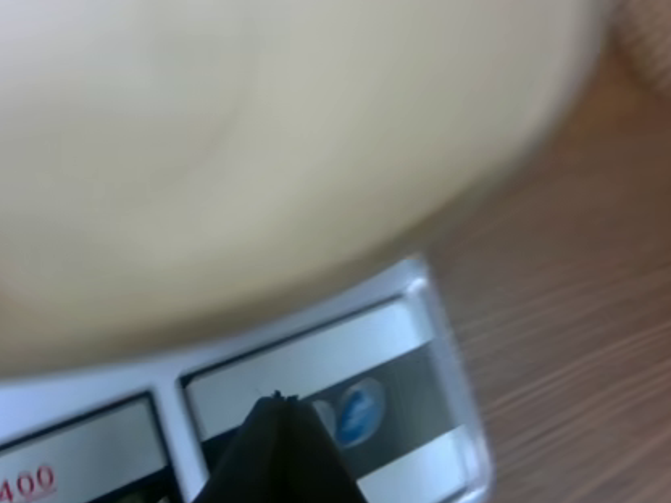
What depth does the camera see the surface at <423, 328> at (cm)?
Roughly 14 centimetres from the viewpoint.
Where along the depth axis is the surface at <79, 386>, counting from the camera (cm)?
10 centimetres or so.
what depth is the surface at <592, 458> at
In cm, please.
18 centimetres or so.
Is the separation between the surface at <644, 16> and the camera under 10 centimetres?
nope
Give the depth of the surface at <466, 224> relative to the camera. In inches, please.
7 inches, roughly.
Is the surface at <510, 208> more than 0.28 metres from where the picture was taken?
nope
